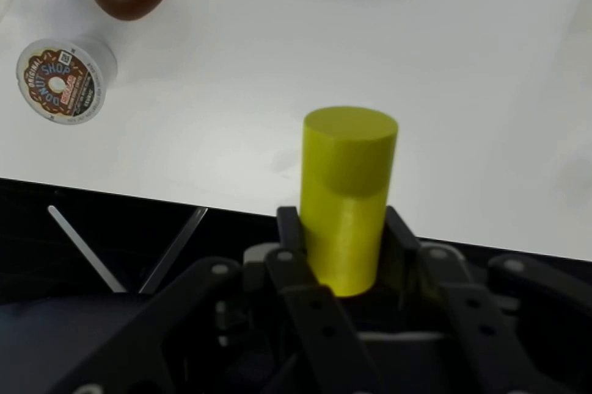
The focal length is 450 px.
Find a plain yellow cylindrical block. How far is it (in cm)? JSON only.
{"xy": [349, 199], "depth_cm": 13.4}
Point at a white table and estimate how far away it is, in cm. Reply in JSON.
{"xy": [205, 138], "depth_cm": 32.0}
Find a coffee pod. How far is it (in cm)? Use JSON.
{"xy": [62, 82], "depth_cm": 25.0}
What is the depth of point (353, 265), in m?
0.146
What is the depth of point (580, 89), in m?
0.297
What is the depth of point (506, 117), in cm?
30.9
